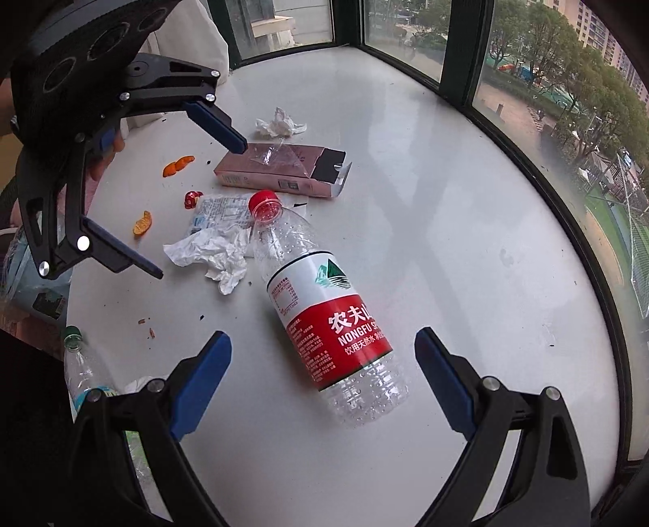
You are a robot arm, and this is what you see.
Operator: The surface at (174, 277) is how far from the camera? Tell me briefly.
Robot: 9.9 inches from the camera.
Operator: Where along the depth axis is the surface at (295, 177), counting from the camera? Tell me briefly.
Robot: It's roughly 10.2 inches from the lens.
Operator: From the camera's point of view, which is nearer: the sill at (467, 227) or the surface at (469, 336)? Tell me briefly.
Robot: It looks like the surface at (469, 336) is nearer.
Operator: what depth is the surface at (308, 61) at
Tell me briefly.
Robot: Roughly 20.4 inches.
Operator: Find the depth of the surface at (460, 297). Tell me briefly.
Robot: Roughly 8.5 inches.
